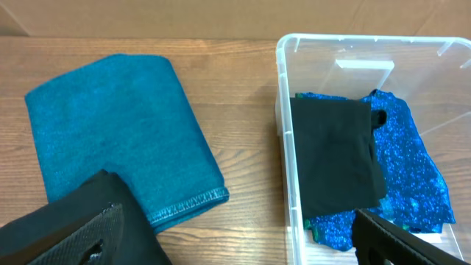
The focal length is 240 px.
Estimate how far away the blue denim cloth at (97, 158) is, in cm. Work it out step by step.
True size ≈ 22.6 cm
Edges: (44, 182), (194, 117)
Size in pixels = √((194 - 44)² + (182 - 117)²) = 163 px
Depth = focal length · true size / size in pixels = 240 · 22.6 / 163 = 33.3 cm
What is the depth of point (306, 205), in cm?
29.5
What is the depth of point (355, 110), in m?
0.338
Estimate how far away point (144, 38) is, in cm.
51.2
